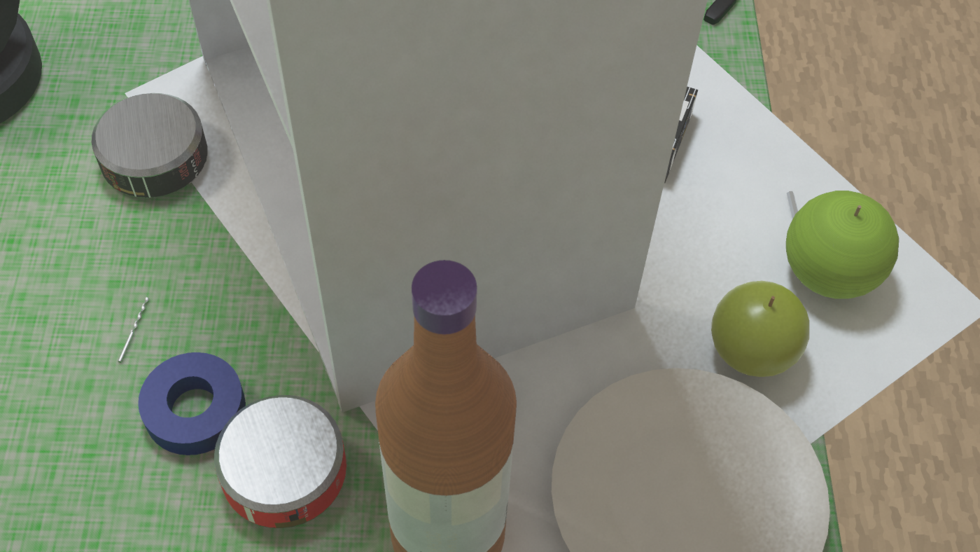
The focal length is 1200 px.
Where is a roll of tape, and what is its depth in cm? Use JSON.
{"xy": [180, 382], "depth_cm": 84.2}
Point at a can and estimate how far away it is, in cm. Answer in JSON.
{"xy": [281, 461], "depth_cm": 79.0}
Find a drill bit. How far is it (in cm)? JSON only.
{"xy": [132, 332], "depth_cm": 87.7}
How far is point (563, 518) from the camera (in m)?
0.79
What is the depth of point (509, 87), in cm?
63.4
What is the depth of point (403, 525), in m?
0.72
